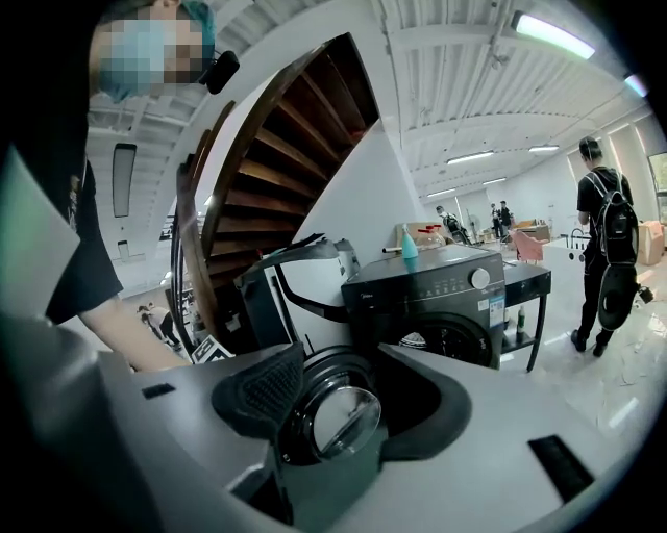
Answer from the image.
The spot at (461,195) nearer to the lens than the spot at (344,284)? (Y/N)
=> N
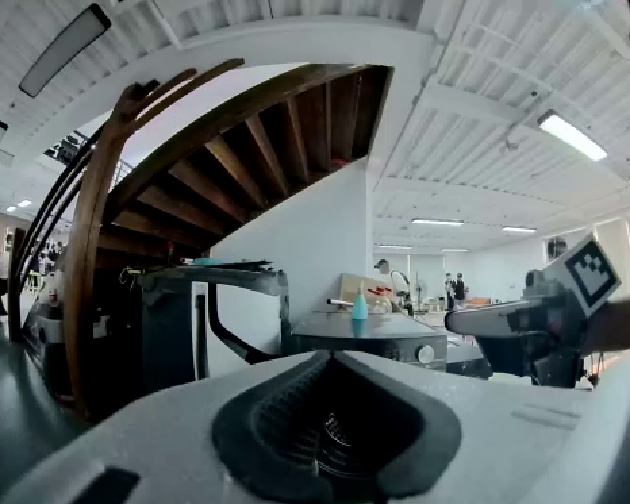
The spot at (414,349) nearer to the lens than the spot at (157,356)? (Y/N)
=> Y
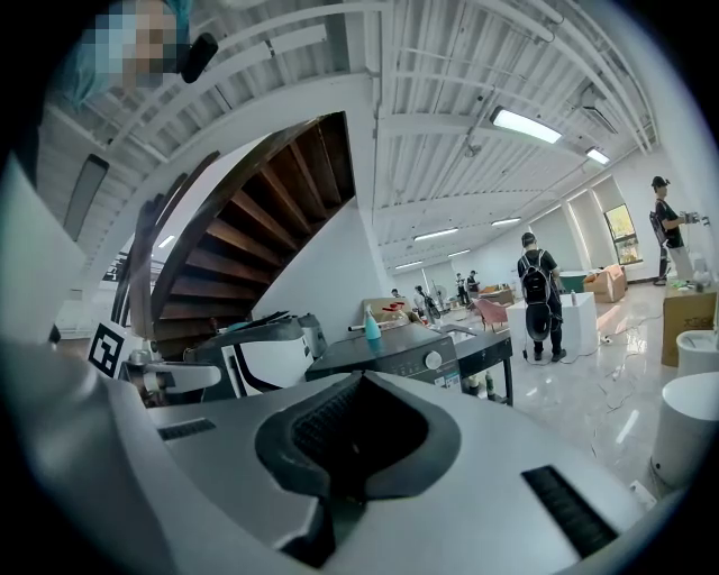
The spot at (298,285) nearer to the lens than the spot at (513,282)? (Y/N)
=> Y
